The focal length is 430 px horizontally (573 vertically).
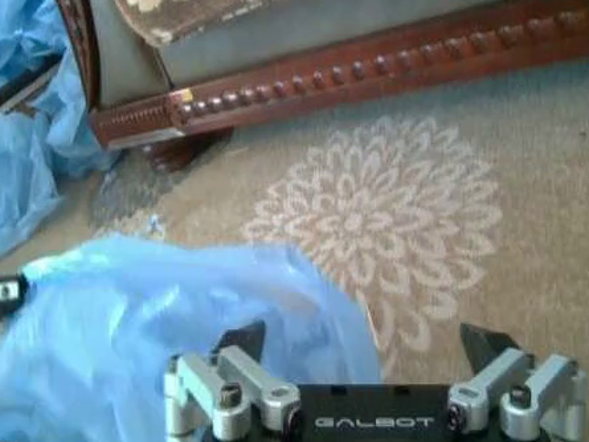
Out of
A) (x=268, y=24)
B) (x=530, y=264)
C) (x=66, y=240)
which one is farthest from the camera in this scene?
(x=66, y=240)

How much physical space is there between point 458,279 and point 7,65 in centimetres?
132.6

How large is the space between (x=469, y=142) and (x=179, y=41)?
1.777 ft

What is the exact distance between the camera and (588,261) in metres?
0.476

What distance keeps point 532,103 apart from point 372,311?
38.5cm

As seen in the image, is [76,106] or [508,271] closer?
[508,271]

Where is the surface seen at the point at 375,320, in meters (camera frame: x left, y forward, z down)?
(-0.106, 0.560, 0.098)

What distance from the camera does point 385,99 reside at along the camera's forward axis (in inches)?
33.72

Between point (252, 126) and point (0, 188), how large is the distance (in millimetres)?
615

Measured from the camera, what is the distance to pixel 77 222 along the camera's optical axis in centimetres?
107.6

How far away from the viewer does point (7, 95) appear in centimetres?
130.2

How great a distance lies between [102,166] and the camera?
1202 millimetres

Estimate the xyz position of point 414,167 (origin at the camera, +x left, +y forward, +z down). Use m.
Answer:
(-0.201, 0.701, -0.067)

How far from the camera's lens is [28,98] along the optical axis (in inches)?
51.53

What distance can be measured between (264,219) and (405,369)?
371 millimetres

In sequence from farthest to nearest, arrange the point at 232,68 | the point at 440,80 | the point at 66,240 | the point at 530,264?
the point at 66,240, the point at 232,68, the point at 440,80, the point at 530,264

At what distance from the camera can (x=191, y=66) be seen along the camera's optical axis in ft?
2.773

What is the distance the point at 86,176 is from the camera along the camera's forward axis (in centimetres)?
121.8

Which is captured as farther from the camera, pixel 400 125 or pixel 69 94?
pixel 69 94

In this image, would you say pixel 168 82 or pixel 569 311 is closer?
pixel 569 311

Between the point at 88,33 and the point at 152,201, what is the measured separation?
0.941 ft

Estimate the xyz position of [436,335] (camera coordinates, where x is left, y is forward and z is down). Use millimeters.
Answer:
(-171, 511, 104)

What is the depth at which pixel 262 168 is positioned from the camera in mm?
900
